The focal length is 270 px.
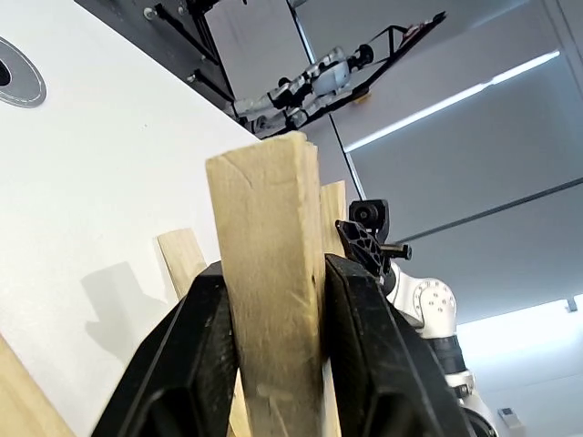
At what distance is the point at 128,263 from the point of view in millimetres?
241

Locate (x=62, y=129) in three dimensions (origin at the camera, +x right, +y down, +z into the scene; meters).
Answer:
(-0.188, -0.089, 0.227)

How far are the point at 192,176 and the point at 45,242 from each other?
212 mm

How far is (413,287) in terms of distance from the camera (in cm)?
38.8

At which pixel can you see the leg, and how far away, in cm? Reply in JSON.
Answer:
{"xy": [268, 272], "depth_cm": 6.7}

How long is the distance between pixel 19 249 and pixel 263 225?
0.20 meters

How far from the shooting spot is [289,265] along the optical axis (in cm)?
6.6

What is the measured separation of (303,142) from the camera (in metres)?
0.06

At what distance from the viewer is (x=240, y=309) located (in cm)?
7.0

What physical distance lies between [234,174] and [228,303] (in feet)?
0.11

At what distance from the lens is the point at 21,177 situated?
18.7cm

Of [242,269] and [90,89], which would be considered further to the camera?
[90,89]

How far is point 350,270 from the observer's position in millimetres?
76

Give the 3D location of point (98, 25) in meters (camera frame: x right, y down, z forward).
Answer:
(-0.215, -0.238, 0.306)

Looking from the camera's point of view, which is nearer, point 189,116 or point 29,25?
point 29,25

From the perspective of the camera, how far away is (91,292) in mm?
204

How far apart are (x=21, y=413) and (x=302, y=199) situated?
0.562 feet

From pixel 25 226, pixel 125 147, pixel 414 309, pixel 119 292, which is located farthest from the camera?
pixel 414 309
